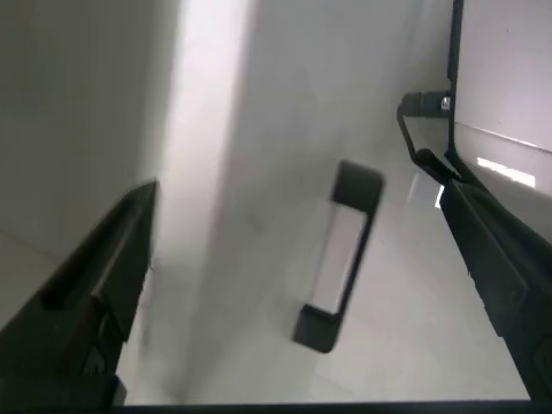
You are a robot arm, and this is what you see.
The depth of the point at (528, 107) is 33.3 cm.
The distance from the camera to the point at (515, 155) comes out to 34.8 cm.
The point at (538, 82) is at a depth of 32.6 cm.
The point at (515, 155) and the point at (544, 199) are 4.8 cm apart.
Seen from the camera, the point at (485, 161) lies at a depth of 36.1 cm.
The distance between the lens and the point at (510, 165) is 35.2 cm.
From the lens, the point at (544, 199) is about 34.6 cm away.
